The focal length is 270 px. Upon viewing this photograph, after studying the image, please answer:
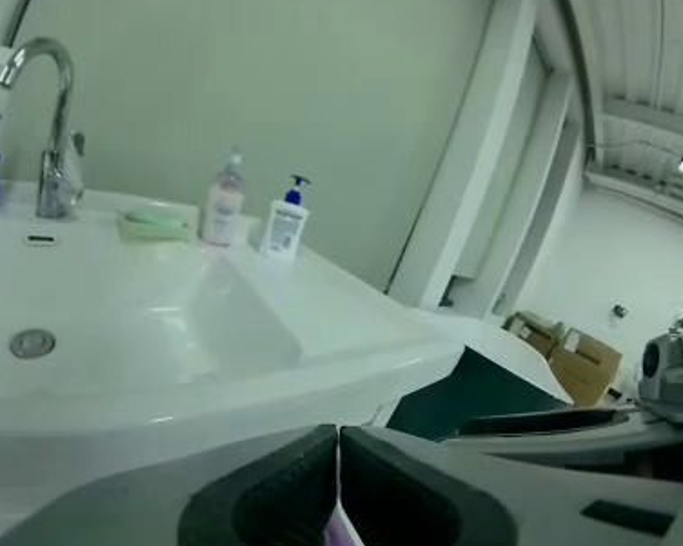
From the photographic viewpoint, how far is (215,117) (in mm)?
593

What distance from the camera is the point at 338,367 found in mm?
197

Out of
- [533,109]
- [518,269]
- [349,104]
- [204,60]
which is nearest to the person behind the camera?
[204,60]

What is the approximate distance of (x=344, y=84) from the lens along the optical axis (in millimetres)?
763

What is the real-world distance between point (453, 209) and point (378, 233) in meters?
0.364

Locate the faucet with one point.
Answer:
(51, 173)

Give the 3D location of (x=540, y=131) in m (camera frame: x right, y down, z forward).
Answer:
(1.454, -1.059, 1.656)

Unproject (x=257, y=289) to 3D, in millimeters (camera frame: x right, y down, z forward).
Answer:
(-113, 21, 356)

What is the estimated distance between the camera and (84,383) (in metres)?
0.225

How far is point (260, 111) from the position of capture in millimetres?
657

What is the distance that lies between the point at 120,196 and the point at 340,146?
66.0 centimetres

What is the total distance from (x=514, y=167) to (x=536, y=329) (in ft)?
4.835

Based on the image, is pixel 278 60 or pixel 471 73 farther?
pixel 471 73

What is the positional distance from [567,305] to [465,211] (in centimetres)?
303.9

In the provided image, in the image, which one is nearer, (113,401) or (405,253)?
(113,401)

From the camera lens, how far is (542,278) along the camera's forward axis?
119.46 inches

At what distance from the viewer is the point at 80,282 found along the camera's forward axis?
0.969ft

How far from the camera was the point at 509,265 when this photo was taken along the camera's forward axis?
1.847 metres
